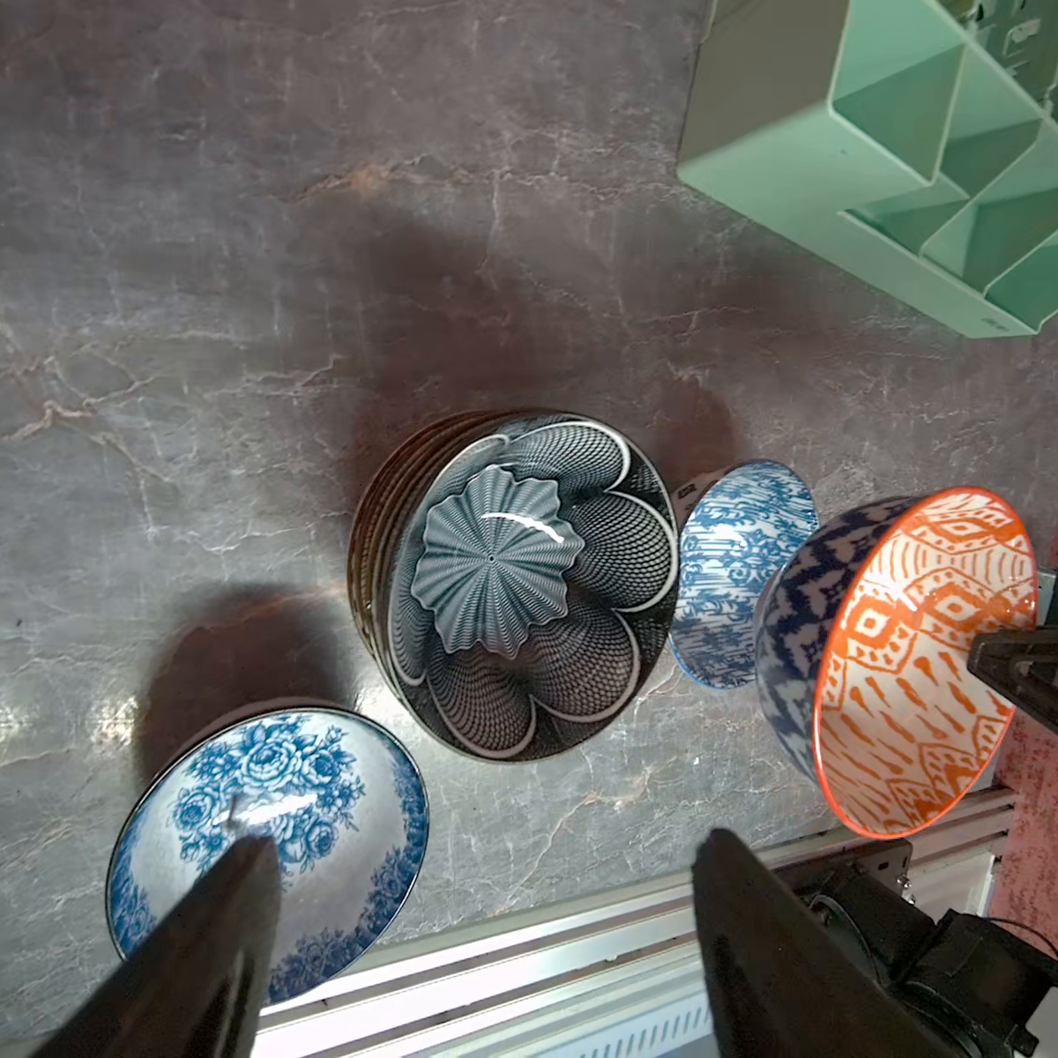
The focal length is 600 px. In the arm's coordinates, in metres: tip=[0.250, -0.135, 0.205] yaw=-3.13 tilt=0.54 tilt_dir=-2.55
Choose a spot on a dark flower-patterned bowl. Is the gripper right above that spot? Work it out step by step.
Dark flower-patterned bowl: at (525, 586)
Where the gripper would land: (287, 571)
Offset right in the picture ≈ 0.085 m
Offset up in the picture ≈ -0.001 m
Picture right, in the arm's axes = (cos(yaw), sin(yaw)) = (cos(-3.13), sin(-3.13)) = (-1.000, -0.012)
Picture up, in the arm's axes = (-sin(yaw), cos(yaw)) = (0.012, -1.000)
Move = offset right * picture right + offset up * picture up = 0.085 * (-1.000, -0.012) + (-0.001) * (0.012, -1.000) = (-0.085, 0.000) m
New position = tip + move = (0.250, -0.135) + (-0.085, 0.000) = (0.165, -0.135) m
Length of the move = sqrt((-0.085)^2 + 0.000^2) = 0.085 m
Lined up (within 0.02 m)? 0.085 >= 0.02, so no
